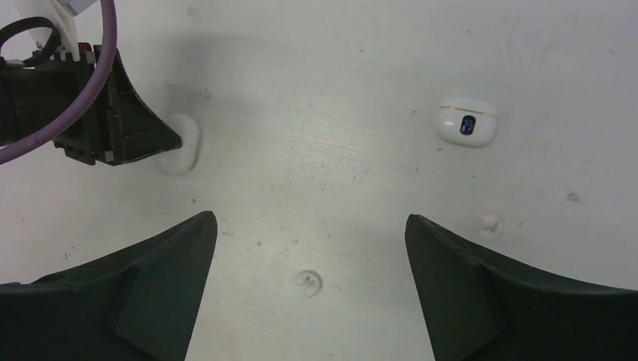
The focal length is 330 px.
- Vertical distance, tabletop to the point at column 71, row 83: 5.4 inches
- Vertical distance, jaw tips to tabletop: 8.1 inches
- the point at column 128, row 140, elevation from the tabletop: 3.4 inches
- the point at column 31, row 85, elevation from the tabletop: 6.2 inches
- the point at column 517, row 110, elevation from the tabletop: 0.0 inches
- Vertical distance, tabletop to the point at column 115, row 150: 4.2 inches
